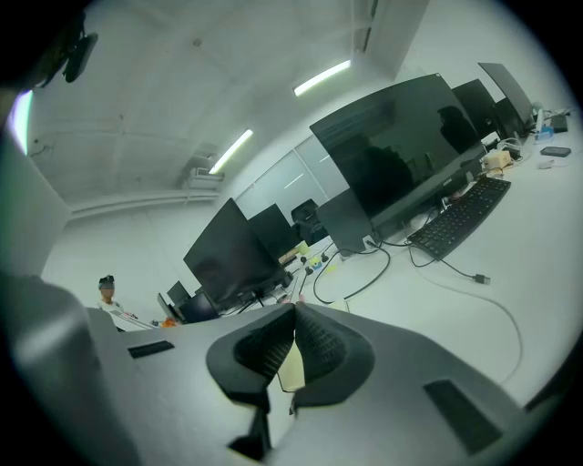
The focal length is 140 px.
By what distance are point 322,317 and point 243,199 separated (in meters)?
3.890

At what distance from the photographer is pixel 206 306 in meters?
0.828

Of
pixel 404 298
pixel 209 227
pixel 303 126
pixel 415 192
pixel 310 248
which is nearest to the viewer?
pixel 404 298

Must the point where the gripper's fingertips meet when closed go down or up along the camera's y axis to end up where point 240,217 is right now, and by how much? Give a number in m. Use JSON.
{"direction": "up", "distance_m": 0.114}

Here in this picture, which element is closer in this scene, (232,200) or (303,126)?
(232,200)

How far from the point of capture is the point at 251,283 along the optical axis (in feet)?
1.976

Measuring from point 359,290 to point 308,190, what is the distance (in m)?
2.970

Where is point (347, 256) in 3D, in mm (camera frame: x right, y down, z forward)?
(231, 97, 569)

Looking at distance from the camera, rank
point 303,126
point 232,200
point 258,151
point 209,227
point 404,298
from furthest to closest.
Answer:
point 258,151
point 303,126
point 209,227
point 232,200
point 404,298

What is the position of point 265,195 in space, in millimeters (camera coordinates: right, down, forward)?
(-711, -975, 3381)

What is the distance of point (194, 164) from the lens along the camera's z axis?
9.247ft

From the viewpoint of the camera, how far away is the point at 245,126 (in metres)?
2.878

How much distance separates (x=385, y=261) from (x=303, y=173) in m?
3.024

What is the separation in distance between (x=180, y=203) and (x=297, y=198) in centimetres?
294.3

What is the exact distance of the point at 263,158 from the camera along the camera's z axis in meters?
3.193

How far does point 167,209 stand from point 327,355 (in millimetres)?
3842

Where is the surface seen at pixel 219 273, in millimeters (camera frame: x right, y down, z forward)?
(-393, 209, 663)

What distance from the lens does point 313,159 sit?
2905mm

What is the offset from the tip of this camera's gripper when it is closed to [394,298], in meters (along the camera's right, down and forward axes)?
(0.236, 0.093, 0.150)

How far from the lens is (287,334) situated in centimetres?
9.1

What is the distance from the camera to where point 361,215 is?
509 mm

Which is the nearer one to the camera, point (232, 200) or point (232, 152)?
point (232, 200)

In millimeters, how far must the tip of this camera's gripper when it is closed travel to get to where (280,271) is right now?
438

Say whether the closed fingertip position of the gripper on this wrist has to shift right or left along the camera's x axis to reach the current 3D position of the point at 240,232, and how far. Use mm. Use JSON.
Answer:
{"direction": "left", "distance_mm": 203}

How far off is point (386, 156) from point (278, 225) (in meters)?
0.876

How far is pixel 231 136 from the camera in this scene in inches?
114.01
